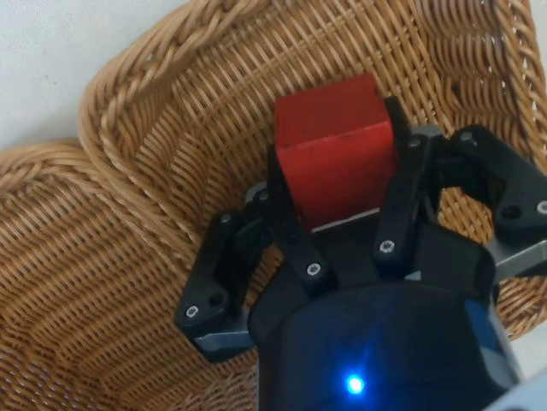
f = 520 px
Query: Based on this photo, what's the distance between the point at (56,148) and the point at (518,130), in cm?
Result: 22.2 centimeters
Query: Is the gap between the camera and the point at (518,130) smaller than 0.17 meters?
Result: No
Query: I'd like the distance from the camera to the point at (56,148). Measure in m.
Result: 0.231 meters
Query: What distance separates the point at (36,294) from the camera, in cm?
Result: 35.1 centimeters
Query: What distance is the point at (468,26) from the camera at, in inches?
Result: 9.5 inches
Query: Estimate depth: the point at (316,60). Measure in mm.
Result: 268 millimeters
